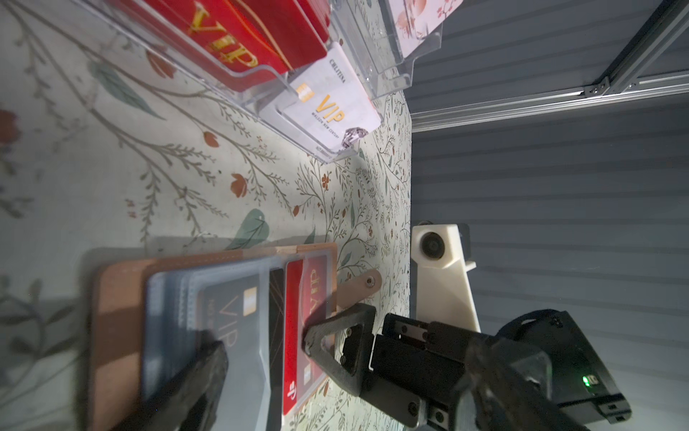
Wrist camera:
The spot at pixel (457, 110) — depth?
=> 26.8 inches
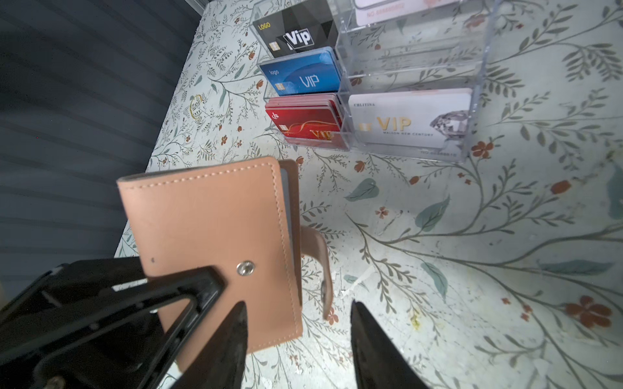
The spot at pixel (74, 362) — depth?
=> 3.6 inches
